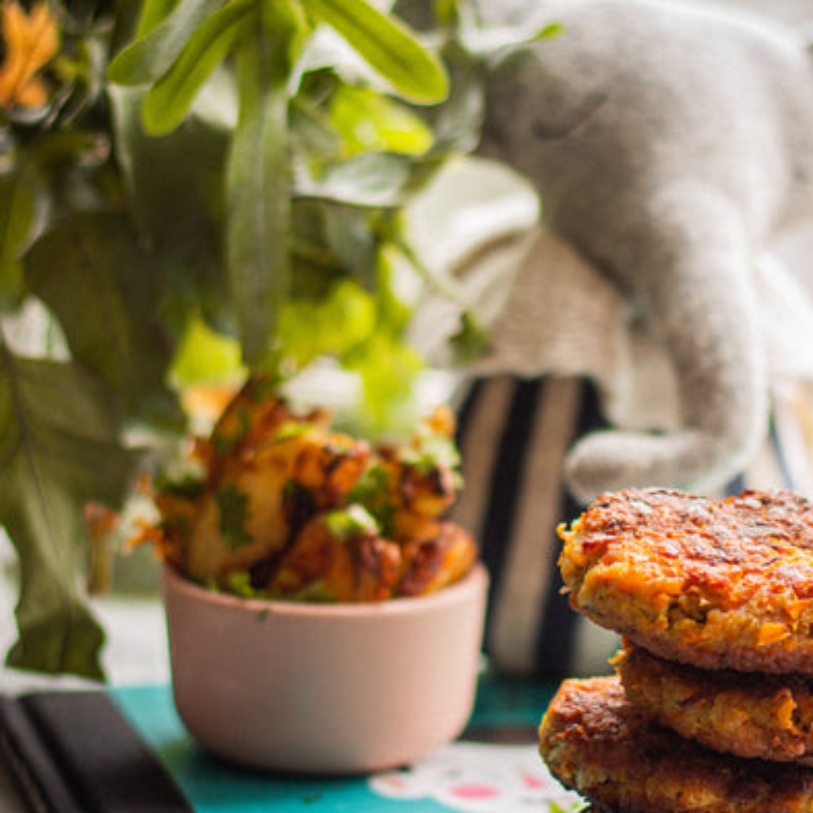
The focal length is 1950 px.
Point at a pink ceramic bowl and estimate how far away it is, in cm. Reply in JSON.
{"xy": [325, 677], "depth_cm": 49.4}
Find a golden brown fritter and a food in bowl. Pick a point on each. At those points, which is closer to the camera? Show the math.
Golden brown fritter: at (691, 776), depth ≈ 41.1 cm
Food in bowl: at (313, 507), depth ≈ 50.3 cm
Depths: 41.1 < 50.3
Closer to the camera: golden brown fritter
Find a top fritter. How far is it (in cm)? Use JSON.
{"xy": [731, 580], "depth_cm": 39.8}
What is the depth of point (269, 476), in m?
0.50
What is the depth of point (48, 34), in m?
0.57
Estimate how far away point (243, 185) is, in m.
0.49
